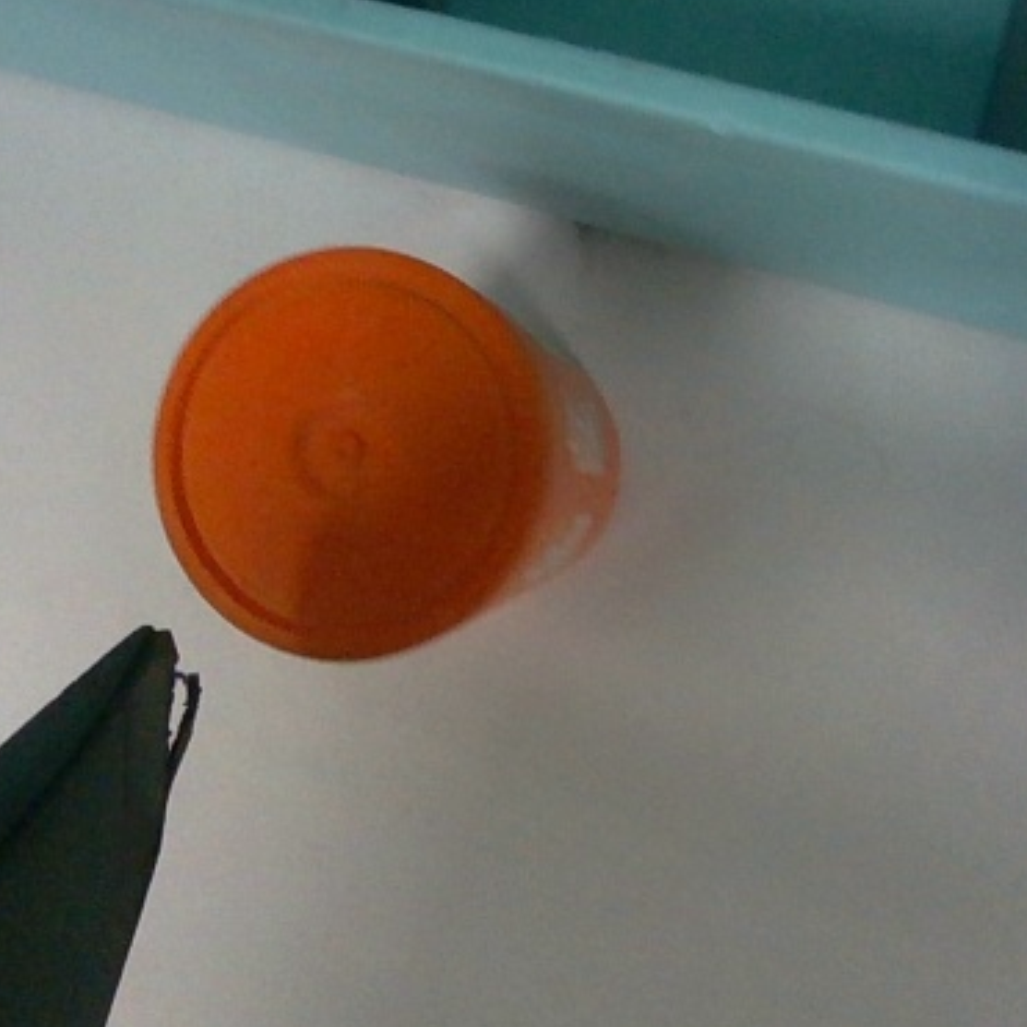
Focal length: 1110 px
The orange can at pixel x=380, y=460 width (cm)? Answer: Maybe 4.8 cm.
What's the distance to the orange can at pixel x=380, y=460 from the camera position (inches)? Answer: 4.8 in.
